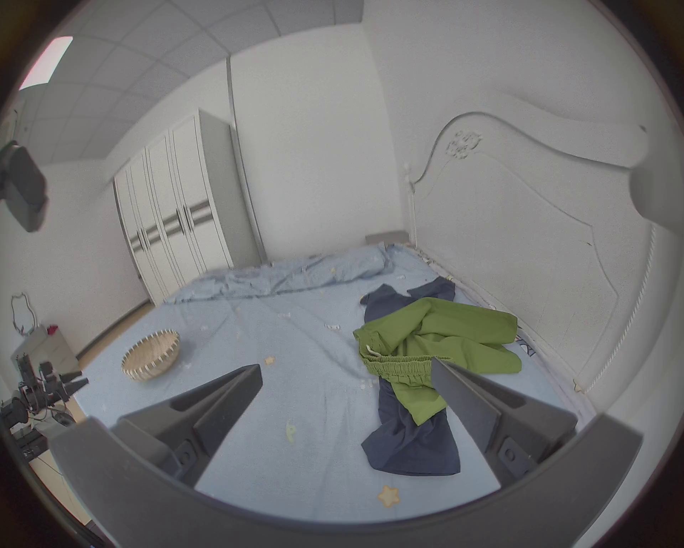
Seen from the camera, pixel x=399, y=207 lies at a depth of 175.3 cm.
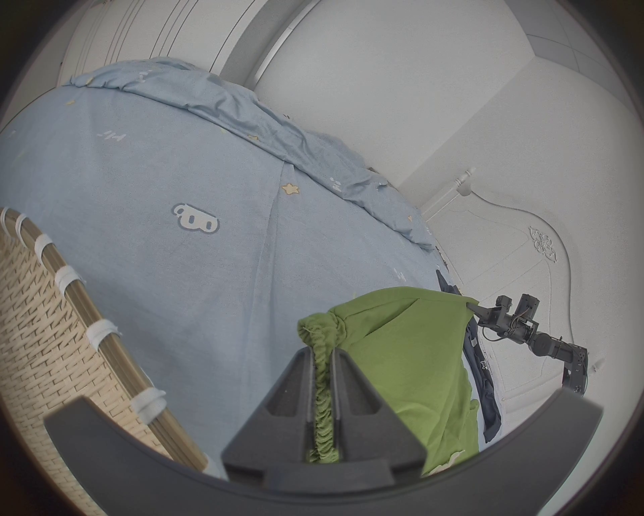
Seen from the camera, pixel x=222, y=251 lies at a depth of 15.4 cm.
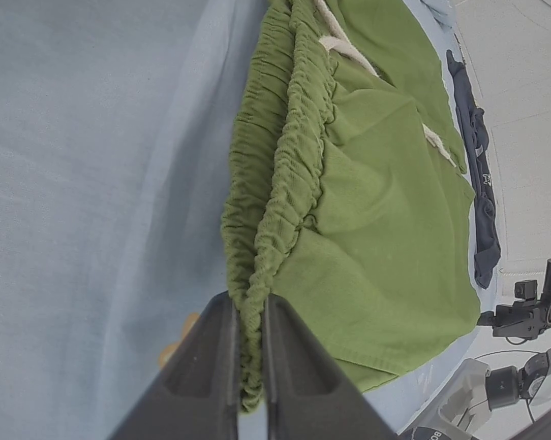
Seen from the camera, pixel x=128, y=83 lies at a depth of 8.4 cm.
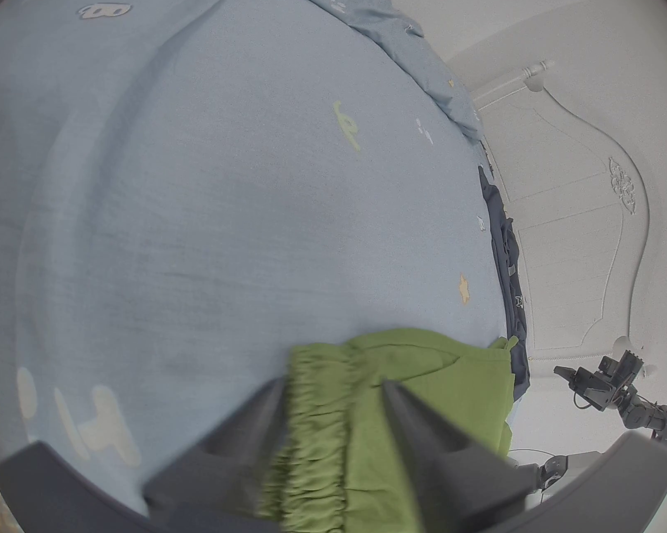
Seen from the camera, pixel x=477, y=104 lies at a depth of 84.0 cm.
